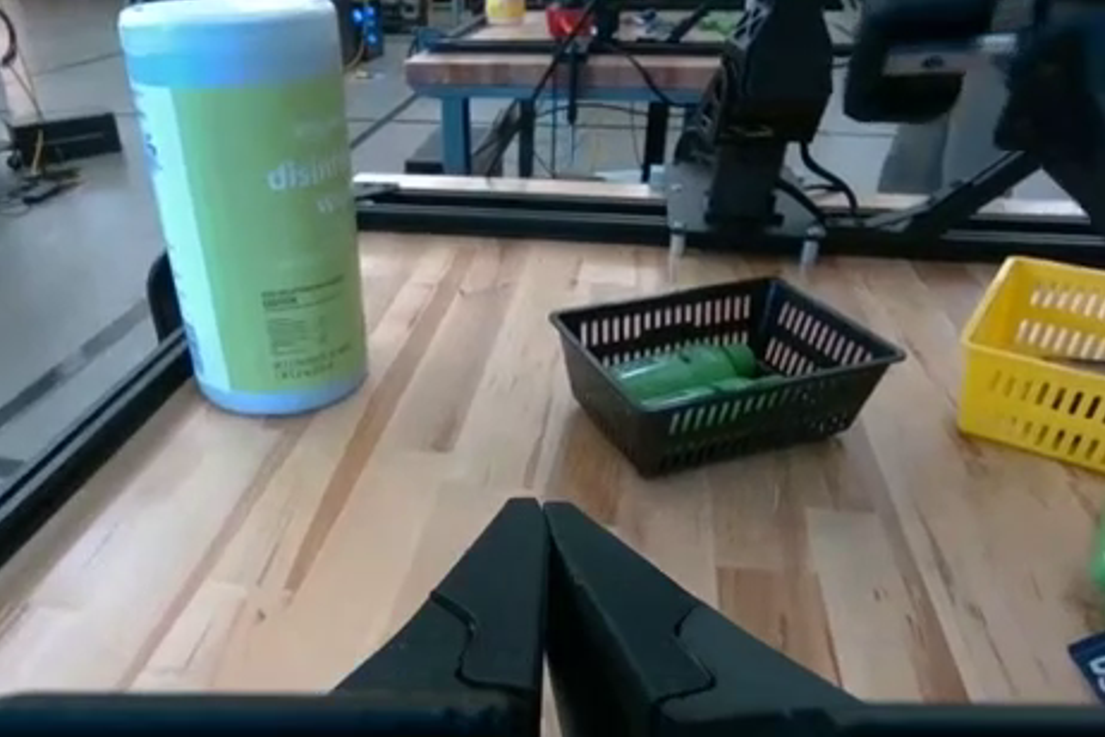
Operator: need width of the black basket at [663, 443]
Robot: 166 mm
